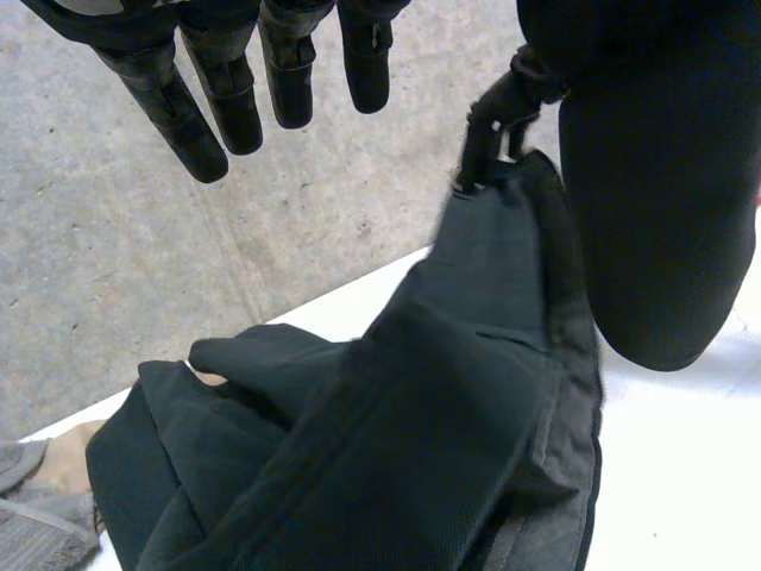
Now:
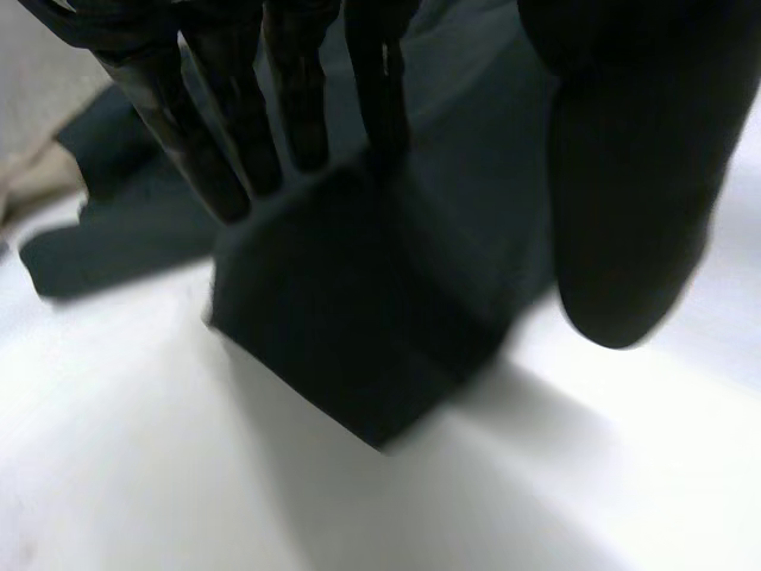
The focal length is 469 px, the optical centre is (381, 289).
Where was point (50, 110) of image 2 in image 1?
[170, 348]
